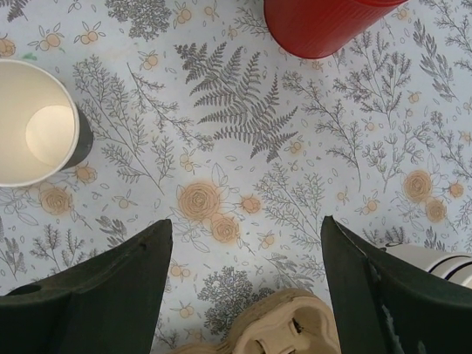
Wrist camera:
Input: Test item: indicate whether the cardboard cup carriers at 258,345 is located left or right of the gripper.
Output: Right
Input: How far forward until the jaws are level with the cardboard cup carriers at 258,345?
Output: 1.8 centimeters
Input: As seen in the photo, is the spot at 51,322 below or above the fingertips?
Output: Below
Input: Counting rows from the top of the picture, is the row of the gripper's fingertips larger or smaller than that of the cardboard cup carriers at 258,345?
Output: Smaller
